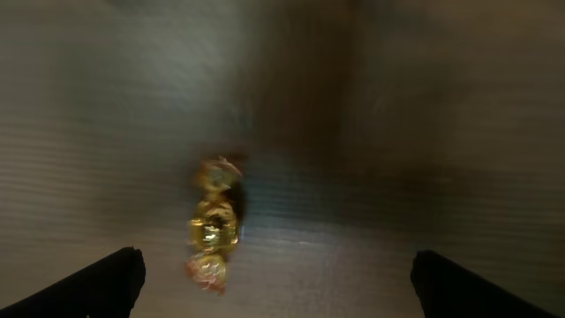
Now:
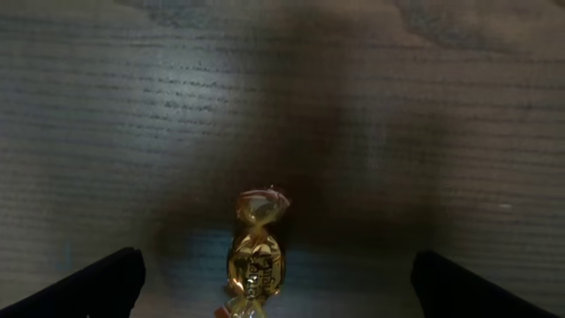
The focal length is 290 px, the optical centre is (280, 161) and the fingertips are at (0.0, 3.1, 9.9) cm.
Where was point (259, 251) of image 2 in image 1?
[216, 214]
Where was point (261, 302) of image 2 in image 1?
[222, 256]
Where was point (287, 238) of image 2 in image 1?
[246, 199]
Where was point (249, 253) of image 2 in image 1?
[207, 216]
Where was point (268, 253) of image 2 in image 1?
[222, 216]
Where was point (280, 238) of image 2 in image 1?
[239, 203]
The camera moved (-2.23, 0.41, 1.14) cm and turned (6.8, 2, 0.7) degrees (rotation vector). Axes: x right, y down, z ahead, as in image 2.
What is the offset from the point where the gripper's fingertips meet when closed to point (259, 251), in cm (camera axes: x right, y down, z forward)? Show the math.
In image 1: (216, 214)
Lens distortion: small
Corrected for the turn = (216, 214) rotated by (-6.8, -2, -0.7) degrees = (204, 252)
Parallax in x = 204 - 259 = -55 px
Pixels from centre = 204 - 280 = -76 px
Depth = (focal length * move right - pixels from centre * move ahead) / parallax = (290 * (-2.23) - (-76) * 1.14) / (-55) = (-646.7 - (-86.64)) / (-55) = -560.06 / (-55) = 10.2 cm
Right of the camera = (x - centre x) * depth / focal length = (259 - 280) * 10.2 / 290 = -0.7 cm
Down from the camera = (y - centre y) * depth / focal length = (251 - 161) * 10.2 / 290 = 3.2 cm
From the fingertips = (right, down, depth) - fingertips = (-0.7, 3.2, 10.2) - (0.0, 3.1, 9.9) = (-0.7, 0.1, 0.3) cm
Would the fingertips close on that exact spot? yes
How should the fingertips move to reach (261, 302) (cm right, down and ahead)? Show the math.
In image 1: (222, 256)
Lens distortion: small
Corrected for the turn = (222, 256) rotated by (-6.8, -2, -0.7) degrees = (210, 298)
Parallax in x = 210 - 261 = -51 px
Pixels from centre = 210 - 280 = -70 px
Depth = (focal length * move right - pixels from centre * move ahead) / parallax = (290 * (-2.23) - (-70) * 1.14) / (-51) = (-646.7 - (-79.8)) / (-51) = -566.9 / (-51) = 11.1 cm
Right of the camera = (x - centre x) * depth / focal length = (261 - 280) * 11.1 / 290 = -0.7 cm
Down from the camera = (y - centre y) * depth / focal length = (302 - 161) * 11.1 / 290 = 5.4 cm
From the fingertips = (right, down, depth) - fingertips = (-0.7, 5.4, 11.1) - (0.0, 3.1, 9.9) = (-0.7, 2.3, 1.2) cm
Would the fingertips close on that exact spot? no
